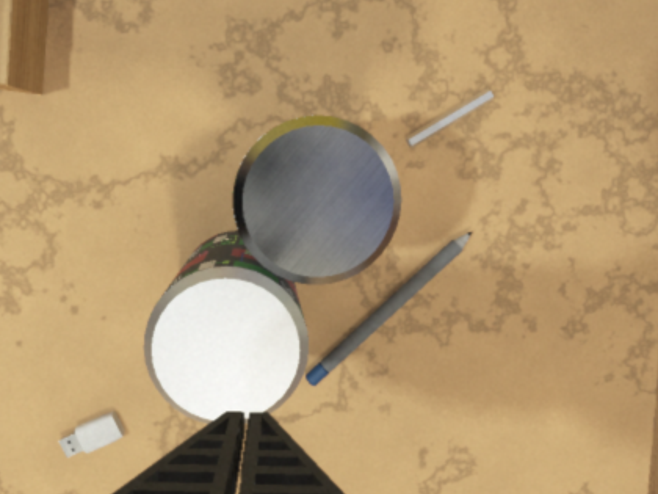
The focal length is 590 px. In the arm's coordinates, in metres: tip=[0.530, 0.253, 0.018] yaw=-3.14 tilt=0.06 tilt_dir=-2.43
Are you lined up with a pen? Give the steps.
Pen: at (387, 309)
Where the gripper would land: (250, 348)
Offset right in the image ≈ 0.079 m
Offset up in the image ≈ -0.013 m (measured in the arm's xy plane; from this camera angle, the point appears above the landing spot)
Image right, in the arm's axes = (cos(yaw), sin(yaw)) = (cos(-3.14), sin(-3.14)) = (-1.000, -0.002)
Image up, in the arm's axes = (-sin(yaw), cos(yaw)) = (0.002, -1.000)
Move = offset right · image right + offset up · image up = 0.079 · (-1.000, -0.002) + (-0.013) · (0.002, -1.000) = (-0.079, 0.013) m
New position = tip + move = (0.530, 0.253) + (-0.079, 0.013) = (0.451, 0.266) m
Distance to move = √((-0.079)² + 0.013²) = 0.080 m
Lined up (within 0.02 m)? 0.080 ≥ 0.02, so no
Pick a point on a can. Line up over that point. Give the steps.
Can: at (226, 334)
Where the gripper would land: (250, 348)
Offset right in the image ≈ -0.010 m
Offset up in the image ≈ 0.006 m
Image right, in the arm's axes = (cos(yaw), sin(yaw)) = (cos(-3.14), sin(-3.14)) = (-1.000, -0.002)
Image up, in the arm's axes = (-sin(yaw), cos(yaw)) = (0.002, -1.000)
Move = offset right · image right + offset up · image up = -0.010 · (-1.000, -0.002) + 0.006 · (0.002, -1.000) = (0.010, -0.006) m
New position = tip + move = (0.530, 0.253) + (0.010, -0.006) = (0.540, 0.247) m
Distance to move = √(0.010² + (-0.006)²) = 0.012 m
Lined up before the move (within 0.02 m)? 0.012 < 0.02, so yes
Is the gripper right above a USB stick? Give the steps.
USB stick: at (93, 435)
Where the gripper would land: (250, 348)
Offset right in the image ≈ -0.096 m
Offset up in the image ≈ -0.092 m
Image right, in the arm's axes = (cos(yaw), sin(yaw)) = (cos(-3.14), sin(-3.14)) = (-1.000, -0.002)
Image up, in the arm's axes = (-sin(yaw), cos(yaw)) = (0.002, -1.000)
Move = offset right · image right + offset up · image up = -0.096 · (-1.000, -0.002) + (-0.092) · (0.002, -1.000) = (0.096, 0.092) m
New position = tip + move = (0.530, 0.253) + (0.096, 0.092) = (0.626, 0.345) m
Distance to move = √(0.096² + 0.092²) = 0.133 m
Lined up (within 0.02 m)? 0.133 ≥ 0.02, so no
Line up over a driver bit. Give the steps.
Driver bit: at (448, 118)
Where the gripper would land: (250, 348)
Offset right in the image ≈ 0.110 m
Offset up in the image ≈ 0.099 m
Image right, in the arm's axes = (cos(yaw), sin(yaw)) = (cos(-3.14), sin(-3.14)) = (-1.000, -0.002)
Image up, in the arm's axes = (-sin(yaw), cos(yaw)) = (0.002, -1.000)
Move = offset right · image right + offset up · image up = 0.110 · (-1.000, -0.002) + 0.099 · (0.002, -1.000) = (-0.110, -0.099) m
New position = tip + move = (0.530, 0.253) + (-0.110, -0.099) = (0.420, 0.154) m
Distance to move = √((-0.110)² + (-0.099)²) = 0.148 m
Lined up before the move (within 0.02 m)? 0.148 ≥ 0.02, so no
